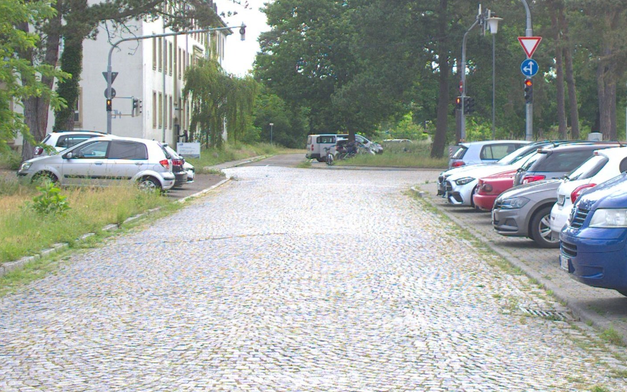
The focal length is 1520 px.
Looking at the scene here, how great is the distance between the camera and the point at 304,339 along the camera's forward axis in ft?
38.2

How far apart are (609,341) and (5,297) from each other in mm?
6425

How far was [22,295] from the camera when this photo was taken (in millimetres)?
15596

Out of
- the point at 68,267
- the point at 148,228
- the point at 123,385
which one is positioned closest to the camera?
the point at 123,385

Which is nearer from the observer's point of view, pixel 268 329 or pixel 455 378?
pixel 455 378

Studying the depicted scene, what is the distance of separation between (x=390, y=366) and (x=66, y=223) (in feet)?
44.3

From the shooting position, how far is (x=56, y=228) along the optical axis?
22308 mm

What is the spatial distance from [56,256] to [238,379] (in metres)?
10.3

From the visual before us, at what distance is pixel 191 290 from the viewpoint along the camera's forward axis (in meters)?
15.3

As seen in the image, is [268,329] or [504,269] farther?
[504,269]

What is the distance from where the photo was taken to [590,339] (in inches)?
497

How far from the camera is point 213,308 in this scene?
44.9 feet

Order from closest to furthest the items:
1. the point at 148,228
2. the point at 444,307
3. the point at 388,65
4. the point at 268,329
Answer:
the point at 268,329
the point at 444,307
the point at 148,228
the point at 388,65

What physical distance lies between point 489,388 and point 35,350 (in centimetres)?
352

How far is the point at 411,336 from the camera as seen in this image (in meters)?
12.1

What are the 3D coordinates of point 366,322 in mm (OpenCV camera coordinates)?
(446, 1069, 12893)

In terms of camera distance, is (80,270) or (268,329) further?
(80,270)

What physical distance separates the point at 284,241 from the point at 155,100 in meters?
55.6

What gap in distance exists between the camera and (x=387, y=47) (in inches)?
3134

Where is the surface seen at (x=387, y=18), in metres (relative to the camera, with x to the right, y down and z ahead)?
(3.82, -9.11, 78.01)

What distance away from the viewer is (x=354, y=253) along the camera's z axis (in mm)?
19741

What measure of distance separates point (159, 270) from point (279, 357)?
7.11m

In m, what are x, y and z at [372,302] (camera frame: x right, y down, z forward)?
(0.56, 1.00, 14.32)
